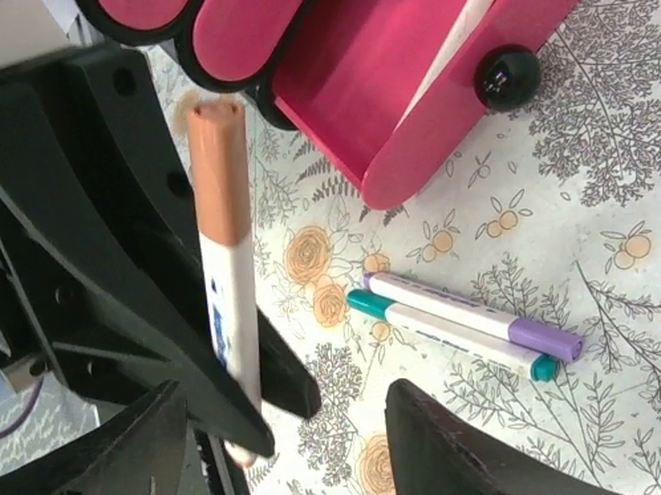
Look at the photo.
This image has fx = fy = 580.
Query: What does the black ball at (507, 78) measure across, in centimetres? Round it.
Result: I'd estimate 3 centimetres.
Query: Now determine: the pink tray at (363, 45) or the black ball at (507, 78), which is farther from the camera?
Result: The pink tray.
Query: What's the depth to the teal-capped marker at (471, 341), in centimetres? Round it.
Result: Roughly 28 centimetres.
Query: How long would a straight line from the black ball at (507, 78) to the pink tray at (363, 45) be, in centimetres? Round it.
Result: Approximately 12 centimetres.
